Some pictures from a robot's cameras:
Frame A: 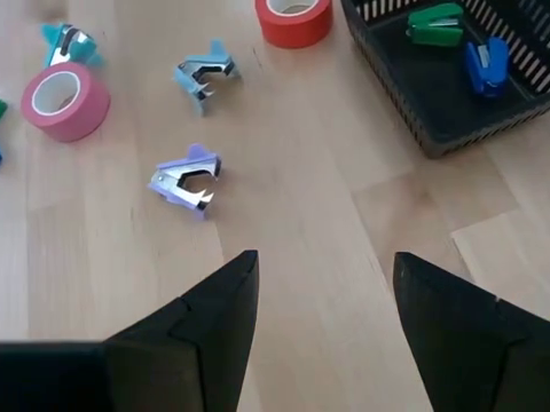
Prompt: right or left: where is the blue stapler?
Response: right

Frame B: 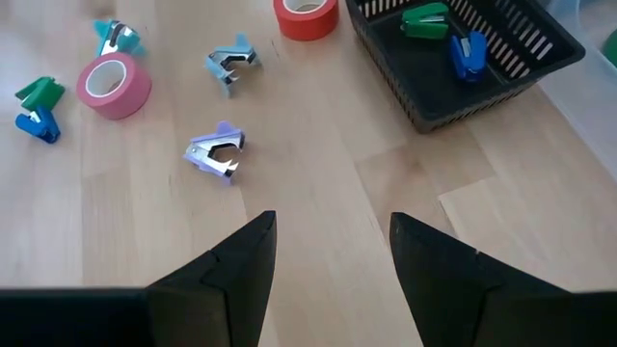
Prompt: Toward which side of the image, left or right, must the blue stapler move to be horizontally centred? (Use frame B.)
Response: left

